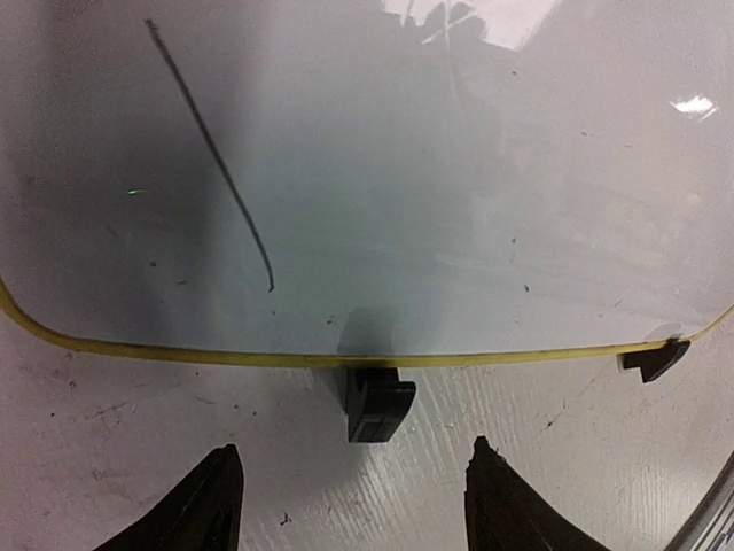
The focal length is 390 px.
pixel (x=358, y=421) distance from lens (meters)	0.11
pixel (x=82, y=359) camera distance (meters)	0.10
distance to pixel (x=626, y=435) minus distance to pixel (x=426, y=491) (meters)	0.04
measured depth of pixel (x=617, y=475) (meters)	0.17
